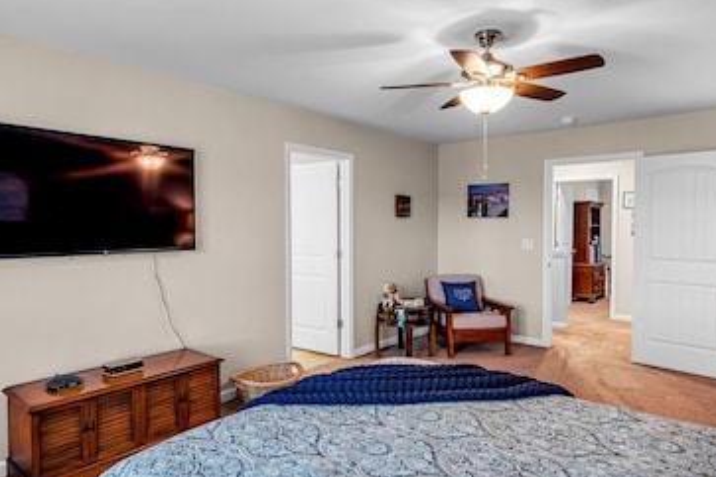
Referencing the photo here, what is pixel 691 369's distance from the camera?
4.70 m

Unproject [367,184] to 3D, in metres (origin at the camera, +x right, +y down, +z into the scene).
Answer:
(0.08, -0.55, 5.18)

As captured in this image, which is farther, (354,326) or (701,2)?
(354,326)

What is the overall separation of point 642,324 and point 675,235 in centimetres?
88

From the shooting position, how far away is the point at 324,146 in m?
4.62

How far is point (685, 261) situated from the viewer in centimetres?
469

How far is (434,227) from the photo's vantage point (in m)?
6.25

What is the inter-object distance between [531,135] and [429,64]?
2.73 m

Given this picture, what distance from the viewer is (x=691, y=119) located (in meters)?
4.65

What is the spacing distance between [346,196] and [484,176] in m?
1.83

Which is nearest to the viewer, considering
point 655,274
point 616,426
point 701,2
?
point 616,426

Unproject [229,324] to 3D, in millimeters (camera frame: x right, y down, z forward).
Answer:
(-993, 653, 3846)

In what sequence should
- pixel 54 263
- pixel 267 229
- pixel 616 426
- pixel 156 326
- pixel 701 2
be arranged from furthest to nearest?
pixel 267 229 > pixel 156 326 > pixel 54 263 > pixel 701 2 > pixel 616 426

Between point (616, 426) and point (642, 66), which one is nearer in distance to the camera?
point (616, 426)

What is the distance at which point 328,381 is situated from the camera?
2231 millimetres

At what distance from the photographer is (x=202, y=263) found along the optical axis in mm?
3647

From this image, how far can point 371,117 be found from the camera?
464cm

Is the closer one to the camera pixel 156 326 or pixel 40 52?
pixel 40 52

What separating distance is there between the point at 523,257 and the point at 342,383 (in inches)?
156

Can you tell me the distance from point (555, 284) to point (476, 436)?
16.9 feet

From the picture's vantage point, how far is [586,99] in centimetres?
411

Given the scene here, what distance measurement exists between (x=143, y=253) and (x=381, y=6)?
212 cm

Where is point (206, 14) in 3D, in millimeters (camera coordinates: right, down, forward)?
(-746, -1089, 2422)
